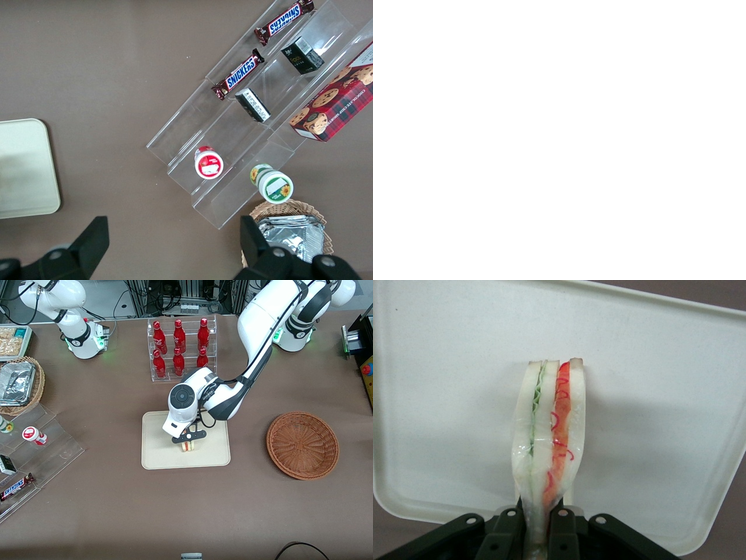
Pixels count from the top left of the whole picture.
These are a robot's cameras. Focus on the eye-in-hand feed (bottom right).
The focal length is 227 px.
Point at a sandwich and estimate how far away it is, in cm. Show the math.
Position in the image: (549, 455)
Edges: (511, 455), (580, 461)
Size in pixels = √((580 - 511)² + (461 - 455)²) = 69 px
Real size ≈ 4.1 cm
Depth = focal length · real size / size in pixels = 227 · 4.1 / 69 = 13.5 cm
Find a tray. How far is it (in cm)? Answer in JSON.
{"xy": [664, 397], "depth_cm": 22.4}
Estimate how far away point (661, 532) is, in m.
0.27
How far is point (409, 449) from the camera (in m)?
0.24
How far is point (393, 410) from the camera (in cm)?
22.9
